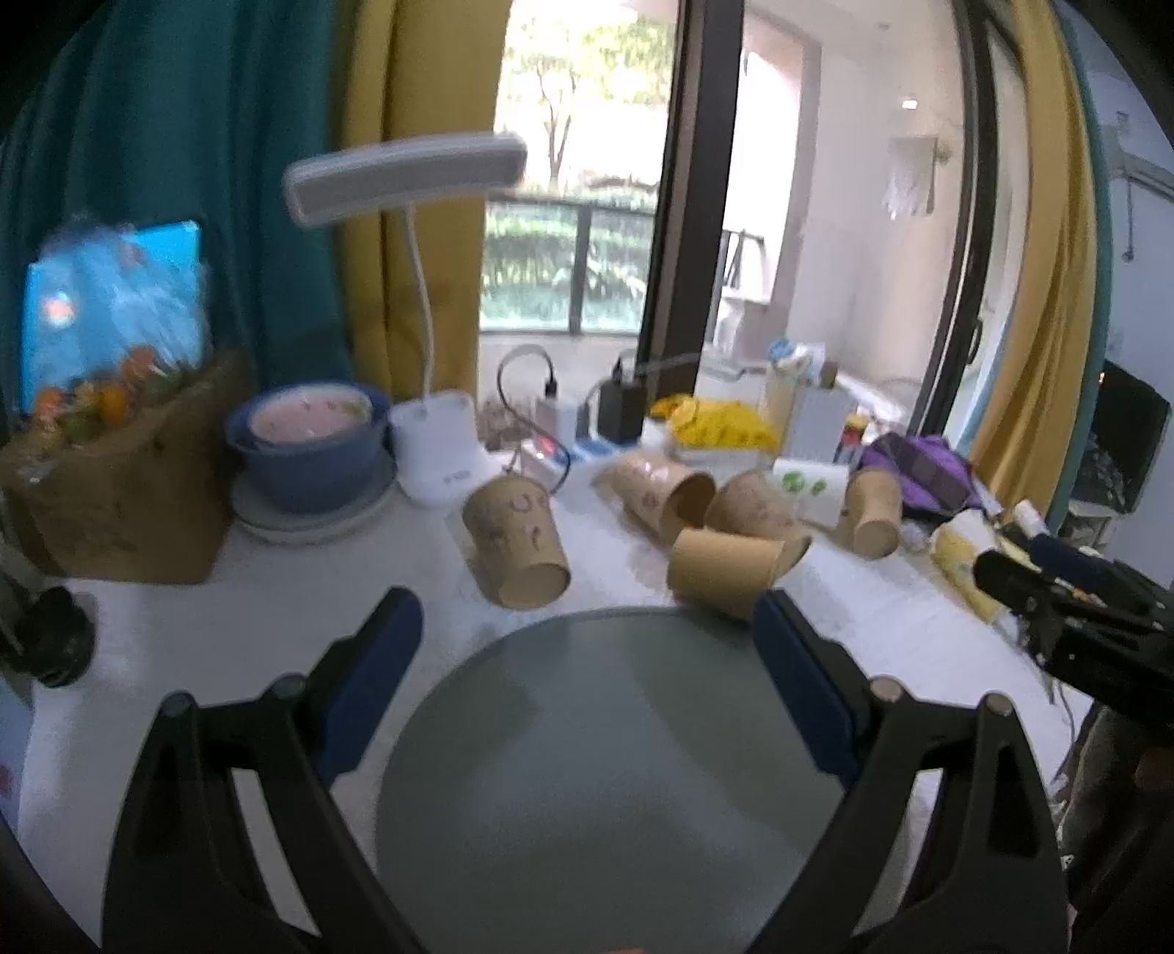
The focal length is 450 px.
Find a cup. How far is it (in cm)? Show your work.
Pixel: (507, 518)
Opposite edges: (493, 479), (546, 604)
Apparent size = √((546 - 493)² + (604 - 479)²) = 136 px
True size ≈ 10.0 cm
Distance = focal length · true size / apparent size = 450 · 10.0 / 136 = 33.1 cm
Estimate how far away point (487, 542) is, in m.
0.314
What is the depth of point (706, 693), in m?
0.261
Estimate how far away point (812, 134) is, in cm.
157.1
